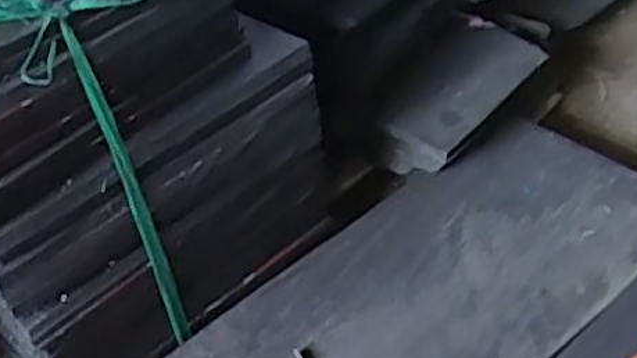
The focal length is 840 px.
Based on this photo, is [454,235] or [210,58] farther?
[454,235]

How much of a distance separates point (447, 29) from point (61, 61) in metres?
0.427

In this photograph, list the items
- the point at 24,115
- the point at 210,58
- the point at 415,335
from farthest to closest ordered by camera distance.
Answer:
the point at 415,335, the point at 210,58, the point at 24,115

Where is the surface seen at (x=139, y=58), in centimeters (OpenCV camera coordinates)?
(-12.4, -8.3, 57.4)

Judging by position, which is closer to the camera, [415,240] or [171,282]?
[171,282]

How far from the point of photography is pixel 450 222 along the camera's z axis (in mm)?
739

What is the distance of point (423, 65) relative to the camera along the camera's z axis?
2.588 ft

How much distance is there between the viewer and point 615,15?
104.4 centimetres

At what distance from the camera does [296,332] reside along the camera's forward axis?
0.664 metres

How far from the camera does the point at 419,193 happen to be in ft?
2.506

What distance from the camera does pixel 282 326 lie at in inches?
26.26

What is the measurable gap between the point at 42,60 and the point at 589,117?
24.46 inches

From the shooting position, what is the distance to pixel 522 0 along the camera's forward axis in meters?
0.996

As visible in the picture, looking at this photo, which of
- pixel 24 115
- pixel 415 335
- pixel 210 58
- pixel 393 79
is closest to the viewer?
pixel 24 115

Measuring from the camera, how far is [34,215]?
0.548 m

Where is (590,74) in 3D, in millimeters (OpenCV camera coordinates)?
(317, -122, 977)

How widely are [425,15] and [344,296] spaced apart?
0.954ft

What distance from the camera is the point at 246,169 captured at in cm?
65.4

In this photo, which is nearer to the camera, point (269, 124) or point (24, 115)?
point (24, 115)

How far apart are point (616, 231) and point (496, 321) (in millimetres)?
155

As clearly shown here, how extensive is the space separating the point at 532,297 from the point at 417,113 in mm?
199

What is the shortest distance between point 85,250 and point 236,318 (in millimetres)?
141

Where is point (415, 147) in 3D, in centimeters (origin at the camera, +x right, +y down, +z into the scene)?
(9.0, -2.9, 77.7)
